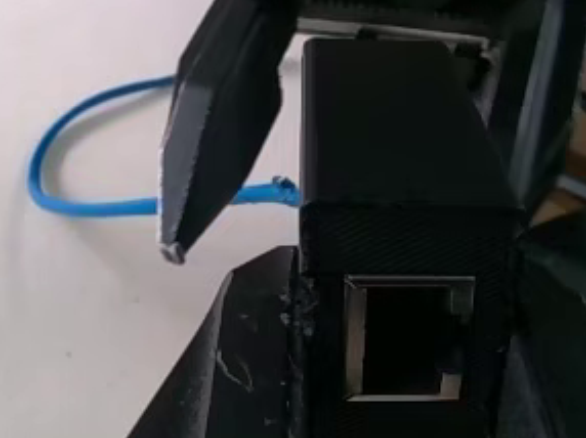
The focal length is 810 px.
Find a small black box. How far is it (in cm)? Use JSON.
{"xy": [390, 389], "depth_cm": 7.9}
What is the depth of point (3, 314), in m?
0.287
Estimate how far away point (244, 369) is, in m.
0.070
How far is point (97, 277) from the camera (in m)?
0.315
